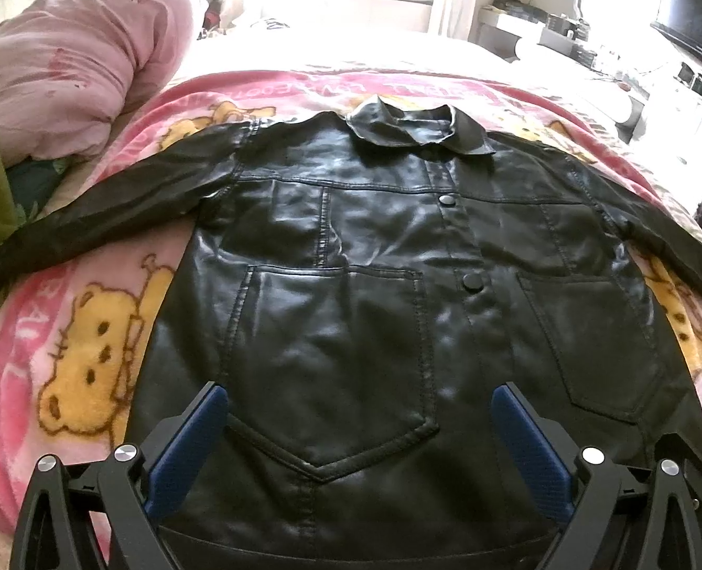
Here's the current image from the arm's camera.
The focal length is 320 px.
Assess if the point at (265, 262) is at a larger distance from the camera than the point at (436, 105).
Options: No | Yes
No
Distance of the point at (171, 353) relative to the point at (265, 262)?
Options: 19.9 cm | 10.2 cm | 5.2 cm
10.2 cm
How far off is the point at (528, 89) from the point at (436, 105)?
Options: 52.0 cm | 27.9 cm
52.0 cm
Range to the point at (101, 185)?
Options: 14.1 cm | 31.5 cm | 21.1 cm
31.5 cm
